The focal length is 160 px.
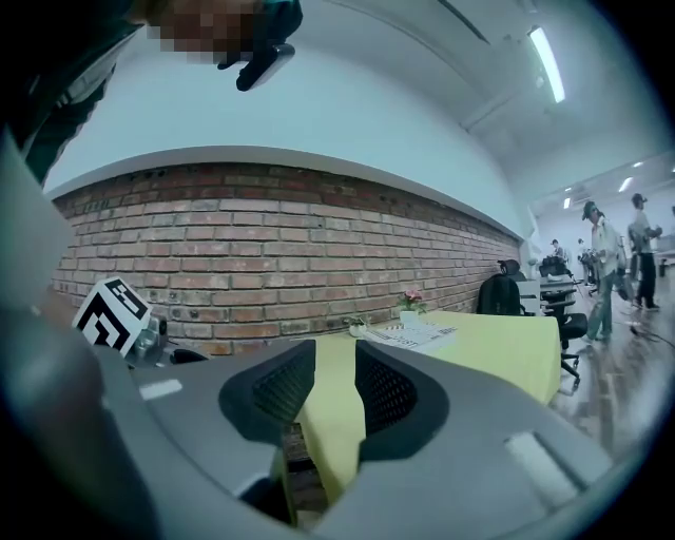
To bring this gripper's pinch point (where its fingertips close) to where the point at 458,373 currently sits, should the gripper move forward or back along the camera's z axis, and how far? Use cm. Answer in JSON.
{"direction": "back", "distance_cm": 5.2}

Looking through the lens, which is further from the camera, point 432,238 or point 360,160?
point 432,238

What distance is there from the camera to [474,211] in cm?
100.3

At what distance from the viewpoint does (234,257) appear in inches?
20.23

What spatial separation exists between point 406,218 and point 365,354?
34.90 inches

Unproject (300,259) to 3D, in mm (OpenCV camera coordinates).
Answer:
(-147, -16, 600)

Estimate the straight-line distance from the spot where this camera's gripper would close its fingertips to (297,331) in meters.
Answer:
0.512

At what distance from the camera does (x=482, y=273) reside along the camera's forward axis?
1131 mm

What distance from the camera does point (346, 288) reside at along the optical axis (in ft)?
2.136

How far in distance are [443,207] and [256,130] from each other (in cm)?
121.5

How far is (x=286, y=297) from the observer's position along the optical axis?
0.560 metres

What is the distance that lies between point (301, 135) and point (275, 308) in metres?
0.673

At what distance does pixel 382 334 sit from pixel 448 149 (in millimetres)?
1494

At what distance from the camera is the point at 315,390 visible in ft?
0.805

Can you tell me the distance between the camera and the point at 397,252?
0.775 metres

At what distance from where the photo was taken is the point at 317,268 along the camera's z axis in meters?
0.620

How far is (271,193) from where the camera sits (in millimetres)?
592

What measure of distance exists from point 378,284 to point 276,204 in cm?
55.5

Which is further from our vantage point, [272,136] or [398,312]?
[398,312]

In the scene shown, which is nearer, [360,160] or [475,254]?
[360,160]

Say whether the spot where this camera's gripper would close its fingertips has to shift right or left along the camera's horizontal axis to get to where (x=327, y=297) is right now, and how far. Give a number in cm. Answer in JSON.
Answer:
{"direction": "left", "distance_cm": 3.6}

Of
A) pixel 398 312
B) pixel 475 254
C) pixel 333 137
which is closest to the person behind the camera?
pixel 333 137

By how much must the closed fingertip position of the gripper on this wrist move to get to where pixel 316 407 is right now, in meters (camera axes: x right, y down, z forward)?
(-0.027, 0.174, 0.093)

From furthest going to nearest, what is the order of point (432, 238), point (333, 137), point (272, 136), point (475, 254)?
1. point (475, 254)
2. point (432, 238)
3. point (333, 137)
4. point (272, 136)

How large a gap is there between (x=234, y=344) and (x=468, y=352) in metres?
0.714

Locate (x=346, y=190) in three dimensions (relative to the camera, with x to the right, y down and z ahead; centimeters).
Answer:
(3.9, -35.3, 71.9)

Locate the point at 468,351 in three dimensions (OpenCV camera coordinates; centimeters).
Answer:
(33.1, 22.3, 30.7)
